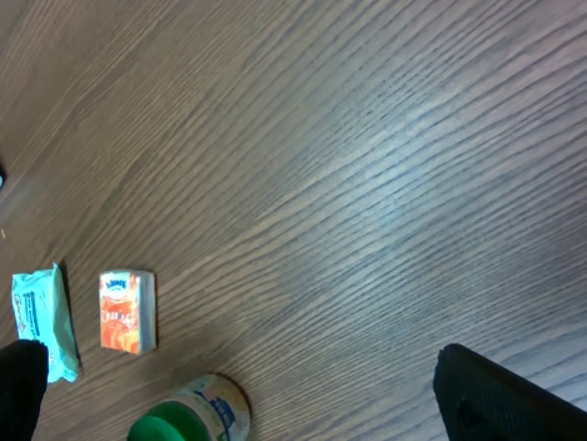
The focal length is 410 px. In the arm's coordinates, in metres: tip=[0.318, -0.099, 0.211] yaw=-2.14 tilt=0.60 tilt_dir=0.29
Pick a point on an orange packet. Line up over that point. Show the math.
Orange packet: at (125, 285)
Where the gripper would land: (387, 249)
Offset right in the picture ≈ -0.230 m
Offset up in the picture ≈ -0.046 m
Picture right, in the arm's axes = (cos(yaw), sin(yaw)) = (cos(-2.14), sin(-2.14)) = (-0.539, -0.842)
Picture up, in the arm's axes = (-sin(yaw), cos(yaw)) = (0.842, -0.539)
Move = offset right * picture right + offset up * picture up = -0.230 * (-0.539, -0.842) + (-0.046) * (0.842, -0.539) = (0.085, 0.218) m
New position = tip + move = (0.318, -0.099) + (0.085, 0.218) = (0.403, 0.119) m
Distance to move = sqrt(0.085^2 + 0.218^2) = 0.234 m
Lined up before moving (within 0.02 m)? 0.234 >= 0.02, so no
